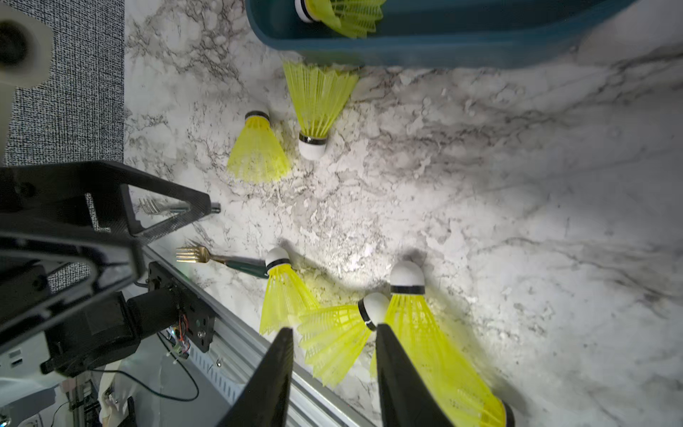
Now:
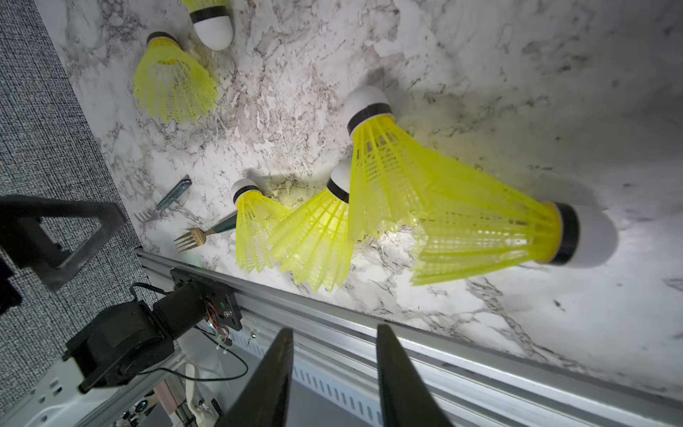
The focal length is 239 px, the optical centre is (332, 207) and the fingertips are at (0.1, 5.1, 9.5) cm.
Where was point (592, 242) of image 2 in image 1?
out of view
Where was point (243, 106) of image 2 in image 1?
[305, 197]
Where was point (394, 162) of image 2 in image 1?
[421, 335]
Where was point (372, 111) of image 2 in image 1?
[415, 290]
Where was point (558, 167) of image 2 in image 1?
[512, 378]
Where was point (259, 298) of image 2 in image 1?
[237, 332]
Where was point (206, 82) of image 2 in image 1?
[281, 162]
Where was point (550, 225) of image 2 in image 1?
[497, 420]
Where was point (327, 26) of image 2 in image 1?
[399, 202]
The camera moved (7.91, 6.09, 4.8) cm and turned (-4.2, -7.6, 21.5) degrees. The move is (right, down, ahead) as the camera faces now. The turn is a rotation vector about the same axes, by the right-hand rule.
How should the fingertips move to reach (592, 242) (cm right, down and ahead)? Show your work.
Same point in image 1: out of view, so can't triangulate
Estimated depth ≈ 9.5 cm
Right of the camera = (x - centre x) * depth / focal length = (592 - 332) * 9.5 / 239 = 10.3 cm
Down from the camera = (y - centre y) * depth / focal length = (242 - 207) * 9.5 / 239 = 1.4 cm
Offset = (right, down, depth) - fingertips = (10.3, 1.4, 9.5) - (0.1, 5.1, 9.5) = (10.2, -3.7, 0.0) cm
Between the fingers? no
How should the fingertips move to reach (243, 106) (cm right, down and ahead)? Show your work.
Same point in image 1: (305, 197)
Lens distortion: small
With the camera's turn undone = (305, 197) rotated by (4.2, 7.6, -21.5) degrees = (331, 185)
Shift in x = 331 - 243 = 88 px
Pixels from centre = 331 - 332 = -1 px
Depth = (focal length * move right - pixels from centre * move ahead) / shift = (239 * 7.91 - (-1) * 4.8) / 88 = (1890.49 - (-4.8)) / 88 = 1895.29 / 88 = 21.5 cm
Right of the camera ≈ -8.0 cm
Down from the camera ≈ -8.5 cm
Offset = (right, down, depth) - fingertips = (-8.0, -8.5, 21.5) - (0.1, 5.1, 9.5) = (-8.1, -13.6, 12.0) cm
Between the fingers? no
